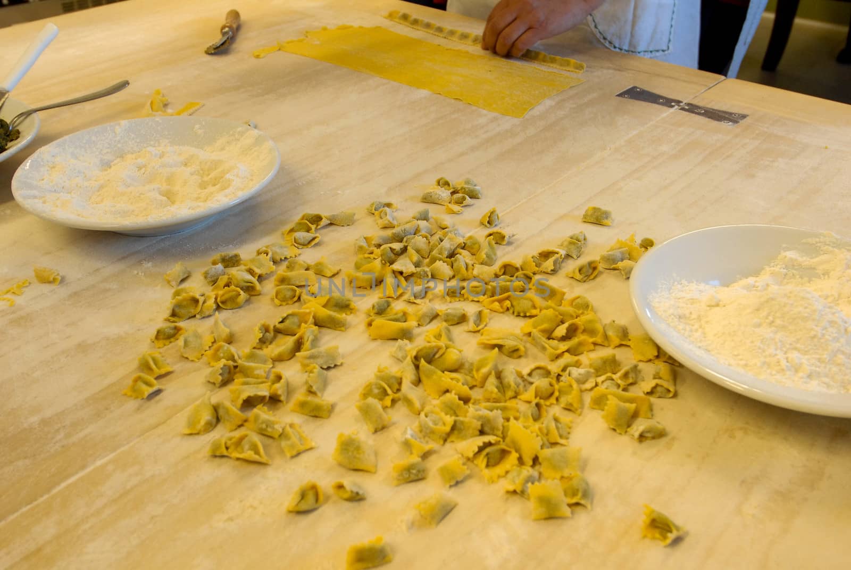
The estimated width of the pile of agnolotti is 14.3 inches.
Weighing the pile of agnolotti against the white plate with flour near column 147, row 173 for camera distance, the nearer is the pile of agnolotti.
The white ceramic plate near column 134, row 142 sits 36.9 inches from the camera.
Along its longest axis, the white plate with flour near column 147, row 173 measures 9.1 inches.
